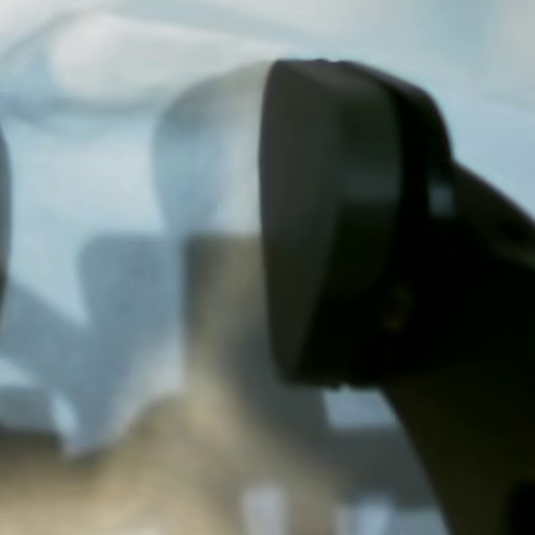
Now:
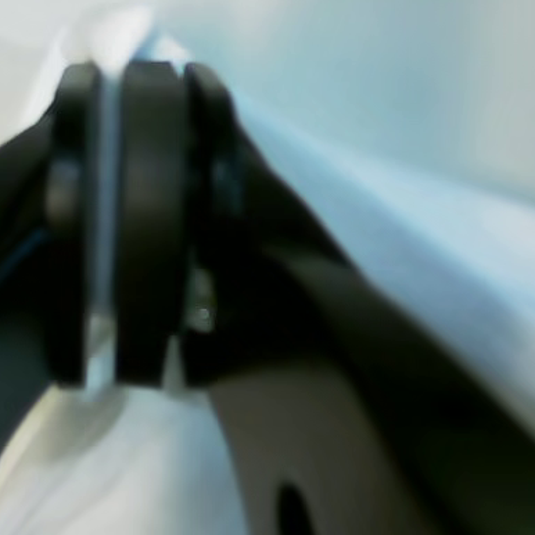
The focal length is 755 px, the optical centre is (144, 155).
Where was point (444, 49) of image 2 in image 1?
out of view
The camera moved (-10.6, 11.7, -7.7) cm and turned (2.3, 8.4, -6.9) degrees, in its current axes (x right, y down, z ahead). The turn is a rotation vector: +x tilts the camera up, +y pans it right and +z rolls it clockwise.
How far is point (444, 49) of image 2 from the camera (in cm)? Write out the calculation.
Same point in image 1: out of view, so can't triangulate
Depth by eye ≈ 18.4 cm
